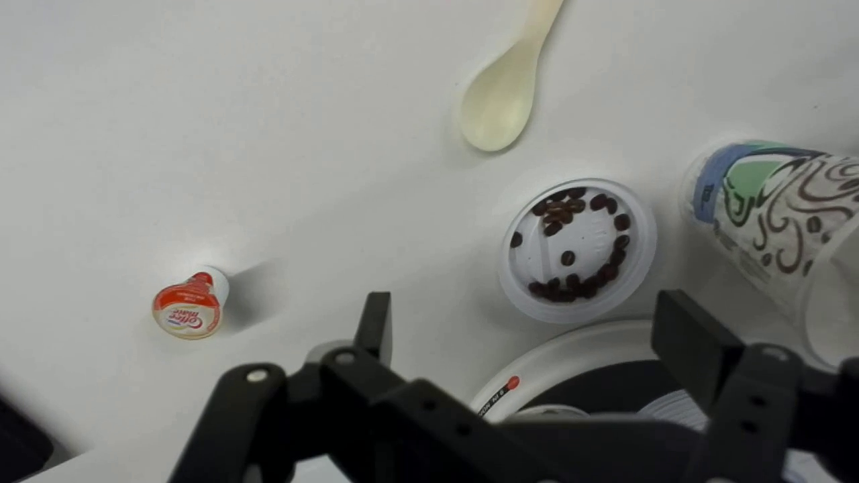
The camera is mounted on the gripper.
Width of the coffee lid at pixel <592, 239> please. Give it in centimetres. Probably around 9.5 centimetres.
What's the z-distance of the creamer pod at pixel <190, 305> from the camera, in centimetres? It's about 25.3 centimetres away.
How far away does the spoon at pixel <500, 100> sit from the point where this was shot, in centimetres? Close to 24.6 centimetres.
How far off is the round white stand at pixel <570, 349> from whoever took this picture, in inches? It's about 12.1 inches away.
